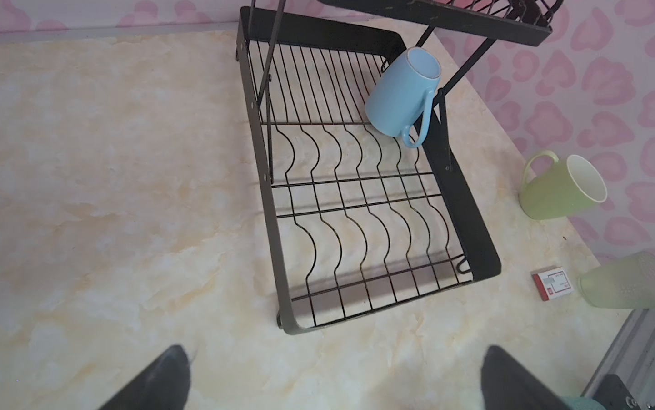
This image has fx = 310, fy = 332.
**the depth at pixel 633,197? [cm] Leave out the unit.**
55.3

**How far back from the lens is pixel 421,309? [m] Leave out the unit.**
0.410

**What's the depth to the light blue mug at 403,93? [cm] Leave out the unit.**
41.6

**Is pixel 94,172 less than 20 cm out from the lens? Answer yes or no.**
No

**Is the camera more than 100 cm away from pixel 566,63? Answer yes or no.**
No

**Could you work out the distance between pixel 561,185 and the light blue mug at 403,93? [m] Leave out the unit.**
0.304

